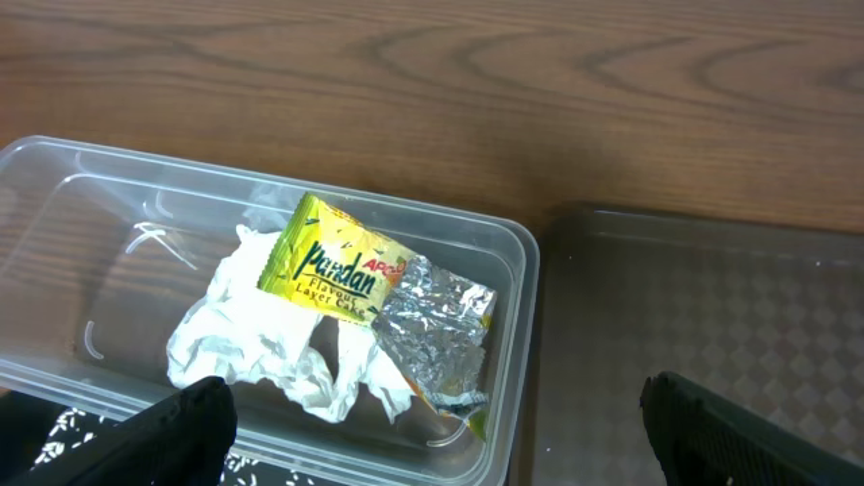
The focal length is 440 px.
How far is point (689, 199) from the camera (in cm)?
32.7
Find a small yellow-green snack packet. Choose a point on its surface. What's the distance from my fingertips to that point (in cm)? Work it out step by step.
Where the fingertips would meet: at (431, 398), depth ≈ 9.5 cm
Small yellow-green snack packet: at (334, 269), depth ≈ 24.1 cm
Forward = object depth − fingertip depth = 24.1 − 9.5 = 14.6 cm
Right of the fingertips ≈ -5.5 cm
Down from the fingertips ≈ -2.0 cm
Straight-line distance = √(forward² + right² + down²) = √(14.6² + (-5.5)² + (-2.0)²) = 15.7 cm
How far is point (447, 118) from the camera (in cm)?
37.0
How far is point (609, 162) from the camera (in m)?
0.343
